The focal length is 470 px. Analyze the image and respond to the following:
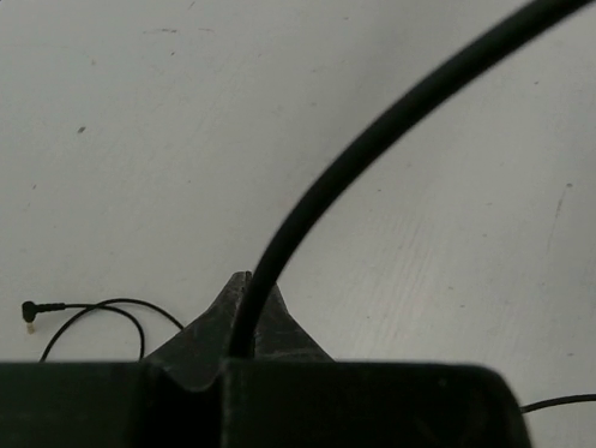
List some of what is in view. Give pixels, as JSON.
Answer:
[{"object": "thin black cord", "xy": [377, 132]}]

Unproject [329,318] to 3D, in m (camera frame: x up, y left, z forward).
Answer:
(-0.050, -0.016, 0.248)

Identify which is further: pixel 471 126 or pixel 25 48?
pixel 25 48

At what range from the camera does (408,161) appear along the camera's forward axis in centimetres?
28.3

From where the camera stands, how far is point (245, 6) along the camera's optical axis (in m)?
0.38

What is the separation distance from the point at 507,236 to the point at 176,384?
24.1 cm

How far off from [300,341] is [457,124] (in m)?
0.23

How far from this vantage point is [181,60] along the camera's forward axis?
368 mm

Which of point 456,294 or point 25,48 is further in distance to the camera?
point 25,48

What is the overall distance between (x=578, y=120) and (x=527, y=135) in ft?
0.09

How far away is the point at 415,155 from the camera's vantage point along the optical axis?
284 millimetres

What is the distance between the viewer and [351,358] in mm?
236

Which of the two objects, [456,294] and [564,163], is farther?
[564,163]

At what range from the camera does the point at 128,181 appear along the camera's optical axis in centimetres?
32.0

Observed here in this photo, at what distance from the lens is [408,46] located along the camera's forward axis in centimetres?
32.6

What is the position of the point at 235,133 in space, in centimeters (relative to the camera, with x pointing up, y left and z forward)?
(6.1, 4.3, 32.1)

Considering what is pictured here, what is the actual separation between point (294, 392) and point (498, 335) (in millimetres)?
221

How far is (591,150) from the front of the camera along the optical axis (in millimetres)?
263
